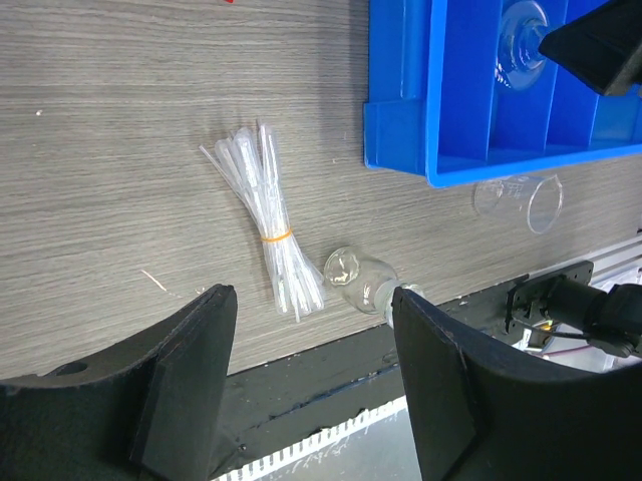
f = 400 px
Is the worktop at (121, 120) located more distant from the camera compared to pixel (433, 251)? nope
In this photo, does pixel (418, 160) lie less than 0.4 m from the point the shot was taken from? yep
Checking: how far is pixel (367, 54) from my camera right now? 319 mm
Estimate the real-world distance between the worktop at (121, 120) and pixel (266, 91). 100 mm
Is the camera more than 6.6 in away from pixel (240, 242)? yep
